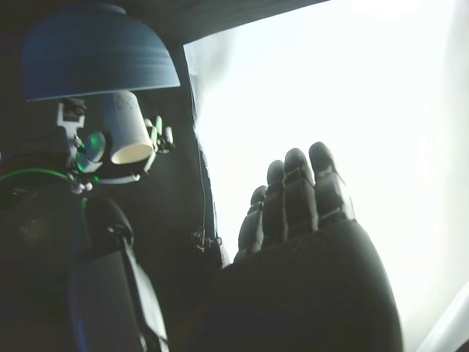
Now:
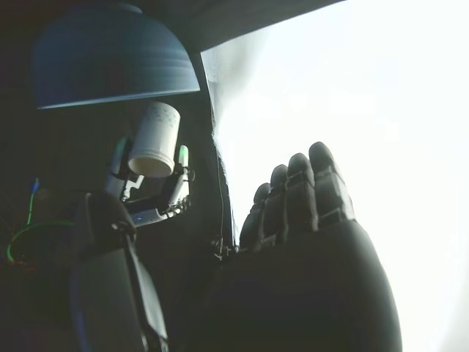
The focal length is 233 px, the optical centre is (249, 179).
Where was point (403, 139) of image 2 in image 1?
[367, 133]
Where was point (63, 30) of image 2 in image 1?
[51, 29]
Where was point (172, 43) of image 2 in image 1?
[154, 43]
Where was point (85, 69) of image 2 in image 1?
[74, 66]
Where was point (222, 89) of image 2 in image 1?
[203, 82]
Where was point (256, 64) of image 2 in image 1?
[235, 60]
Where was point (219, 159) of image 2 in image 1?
[200, 152]
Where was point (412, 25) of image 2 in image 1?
[374, 30]
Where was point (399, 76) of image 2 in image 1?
[363, 76]
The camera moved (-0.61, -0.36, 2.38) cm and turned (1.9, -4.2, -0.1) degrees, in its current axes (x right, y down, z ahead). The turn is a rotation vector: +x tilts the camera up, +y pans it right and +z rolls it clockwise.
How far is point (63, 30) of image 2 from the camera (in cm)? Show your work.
In image 1: (51, 29)
Lens distortion: too large to triangulate
Estimated depth ~ 14.5 cm
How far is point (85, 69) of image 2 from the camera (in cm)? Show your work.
In image 1: (74, 66)
Lens distortion: too large to triangulate
Estimated depth ~ 14.4 cm
